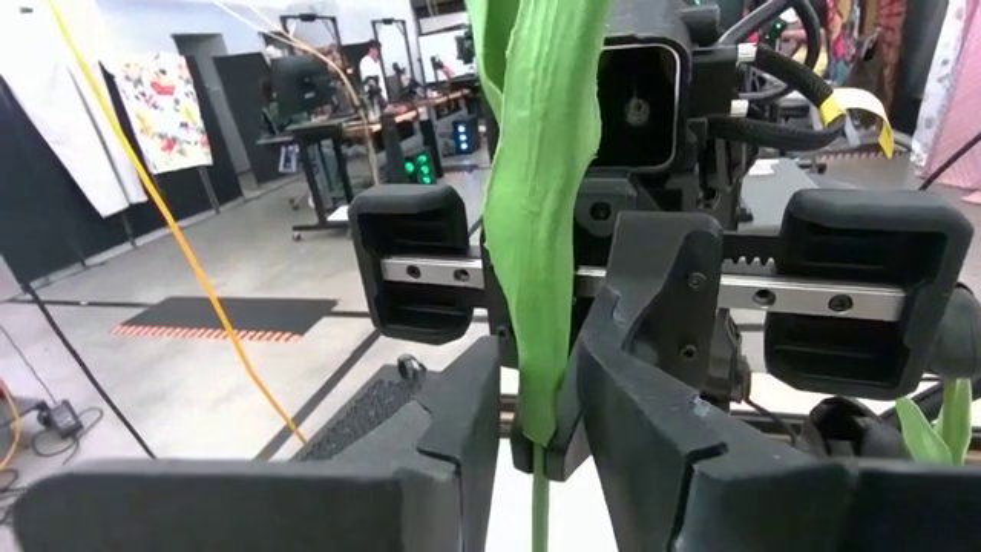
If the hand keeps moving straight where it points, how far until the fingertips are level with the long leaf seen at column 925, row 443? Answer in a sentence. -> The along-axis distance from the fingertips to the long leaf seen at column 925, row 443 works out to 0.110 m.
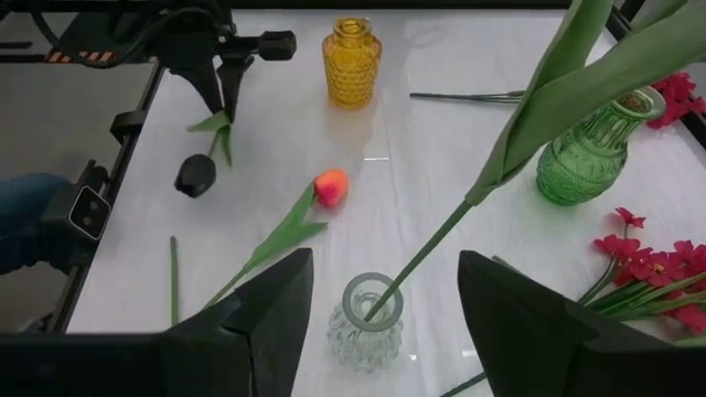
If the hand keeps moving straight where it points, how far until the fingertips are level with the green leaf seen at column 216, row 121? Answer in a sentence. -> The along-axis distance from the fingertips to the green leaf seen at column 216, row 121 works out to 0.309 m.
